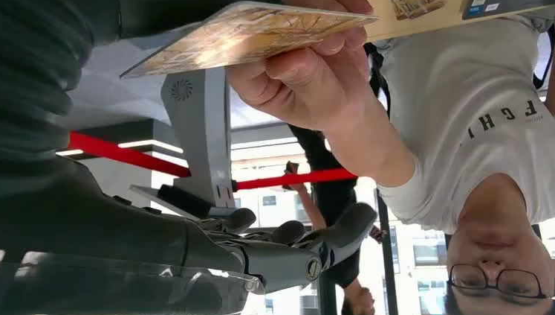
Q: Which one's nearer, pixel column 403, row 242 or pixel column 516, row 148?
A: Pixel column 516, row 148, it seems.
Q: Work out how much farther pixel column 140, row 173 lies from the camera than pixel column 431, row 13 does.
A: That's about 2.83 metres.
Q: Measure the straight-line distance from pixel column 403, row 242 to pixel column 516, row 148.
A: About 3.07 metres.
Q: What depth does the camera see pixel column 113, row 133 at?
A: Around 3.56 metres.
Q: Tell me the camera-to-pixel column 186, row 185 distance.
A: It's about 1.26 metres away.
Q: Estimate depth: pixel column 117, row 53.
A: 2.11 metres from the camera.
